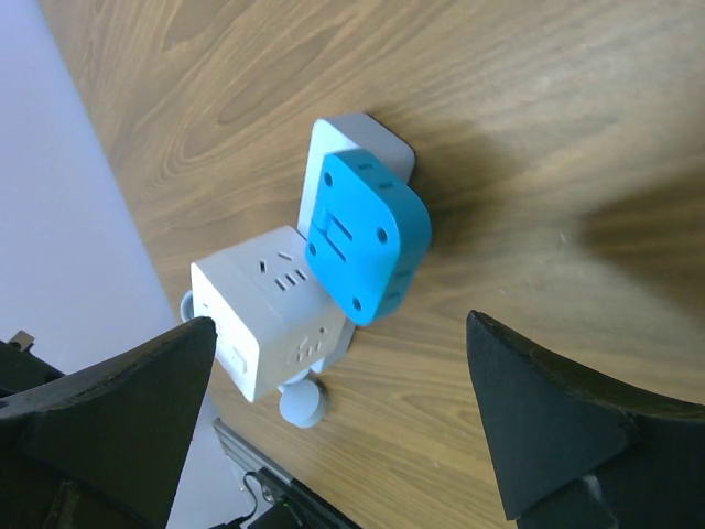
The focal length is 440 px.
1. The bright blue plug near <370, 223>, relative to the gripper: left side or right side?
right
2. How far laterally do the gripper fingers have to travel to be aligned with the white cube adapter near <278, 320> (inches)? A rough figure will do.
left by 1 inch
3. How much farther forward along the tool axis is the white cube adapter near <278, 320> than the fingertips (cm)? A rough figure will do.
3 centimetres
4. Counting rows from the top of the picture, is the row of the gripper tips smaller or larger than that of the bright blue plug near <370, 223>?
larger
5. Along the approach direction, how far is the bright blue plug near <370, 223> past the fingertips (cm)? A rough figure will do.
3 centimetres
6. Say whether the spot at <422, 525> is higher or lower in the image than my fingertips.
lower
